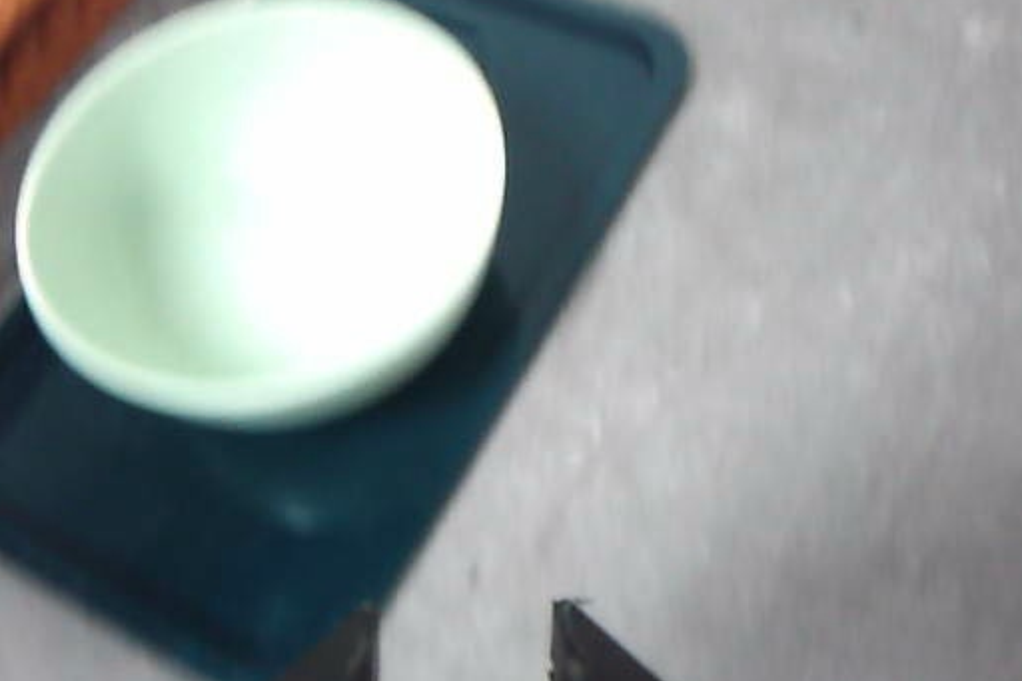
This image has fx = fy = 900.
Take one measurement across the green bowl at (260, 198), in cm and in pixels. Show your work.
Physical span ≈ 13.2 cm
Edge pixels: (28, 166), (492, 239)
Apparent span = √((492 - 28)² + (239 - 166)²) = 470 px
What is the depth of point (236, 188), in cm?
29.6
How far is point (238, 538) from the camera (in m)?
0.267
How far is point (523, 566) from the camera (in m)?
0.259
